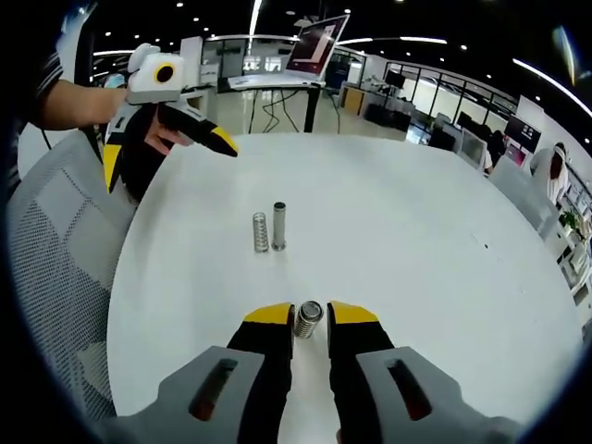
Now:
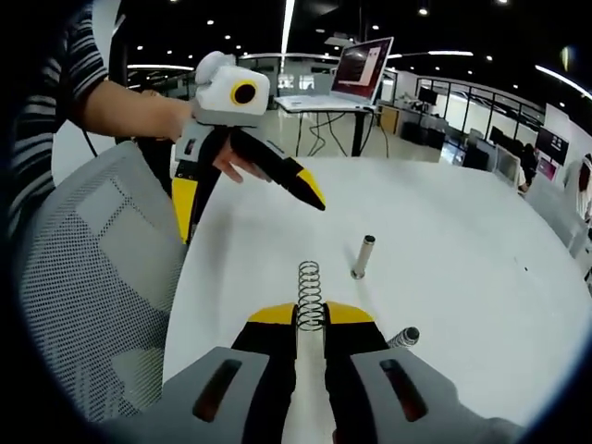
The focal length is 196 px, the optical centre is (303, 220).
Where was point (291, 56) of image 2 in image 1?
[259, 38]
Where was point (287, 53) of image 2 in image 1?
[255, 34]
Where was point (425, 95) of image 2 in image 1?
[392, 79]
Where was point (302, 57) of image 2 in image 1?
[271, 39]
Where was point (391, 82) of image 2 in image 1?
[359, 65]
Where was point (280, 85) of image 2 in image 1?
[246, 67]
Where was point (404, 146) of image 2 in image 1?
[367, 127]
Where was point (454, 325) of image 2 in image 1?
[392, 303]
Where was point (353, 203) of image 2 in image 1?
[288, 176]
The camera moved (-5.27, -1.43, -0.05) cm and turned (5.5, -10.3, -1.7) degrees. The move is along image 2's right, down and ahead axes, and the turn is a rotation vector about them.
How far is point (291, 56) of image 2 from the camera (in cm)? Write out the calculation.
In image 1: (259, 38)
Lens distortion: too large to triangulate
Estimated depth ≈ 383.4 cm
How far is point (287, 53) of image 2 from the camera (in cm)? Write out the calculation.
In image 1: (255, 34)
Lens distortion: too large to triangulate
Estimated depth ≈ 377.0 cm
